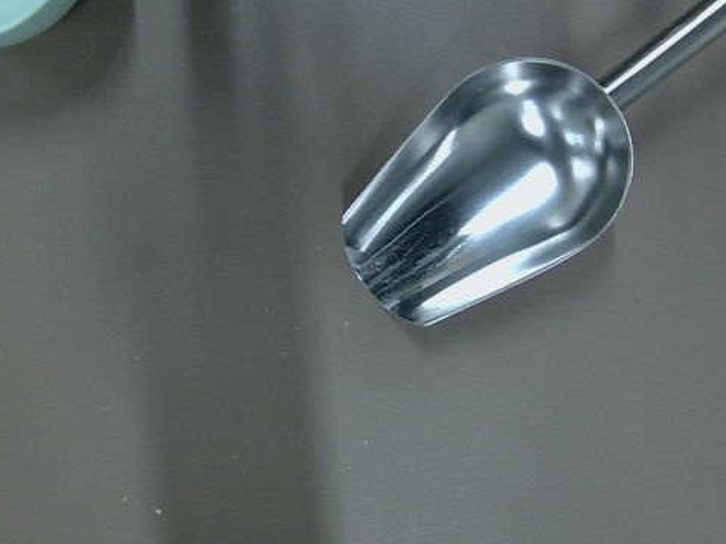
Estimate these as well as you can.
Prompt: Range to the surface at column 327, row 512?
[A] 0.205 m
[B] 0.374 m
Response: B

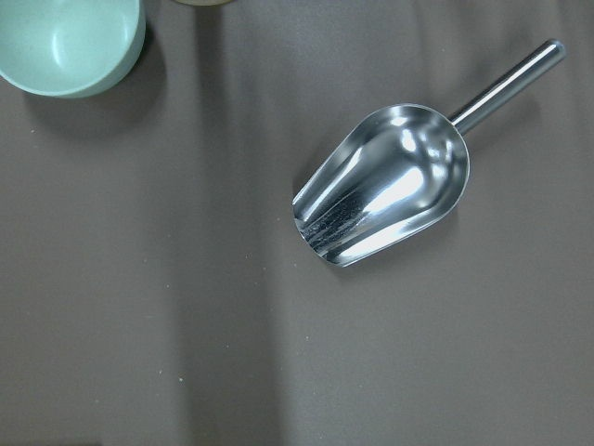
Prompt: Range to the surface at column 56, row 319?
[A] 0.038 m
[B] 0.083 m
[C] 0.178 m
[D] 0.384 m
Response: D

